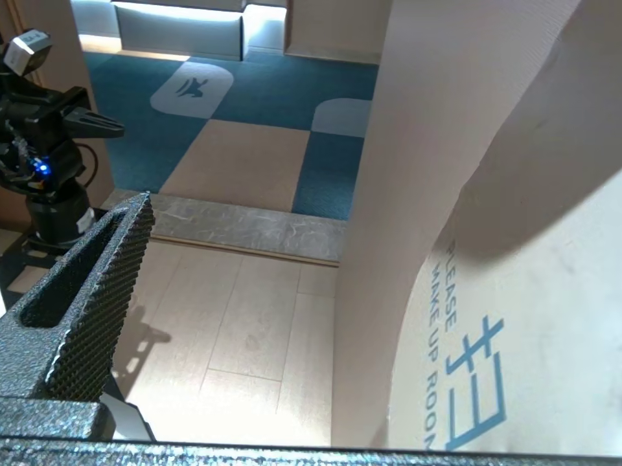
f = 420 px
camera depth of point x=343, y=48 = 10.1 feet
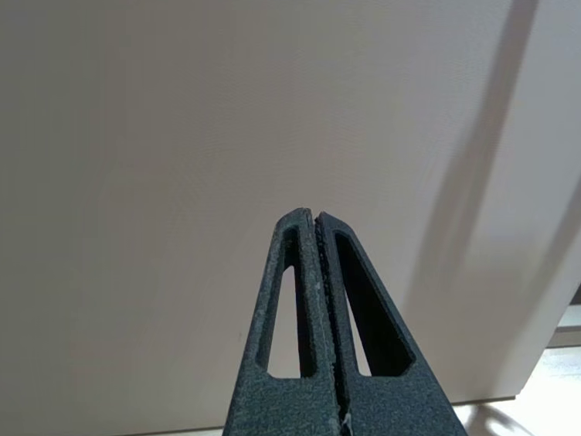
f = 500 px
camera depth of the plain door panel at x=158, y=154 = 1.7 feet
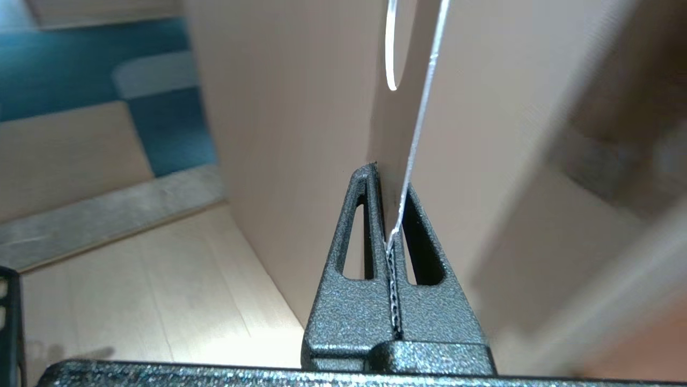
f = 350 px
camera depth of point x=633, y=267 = 0.7 feet
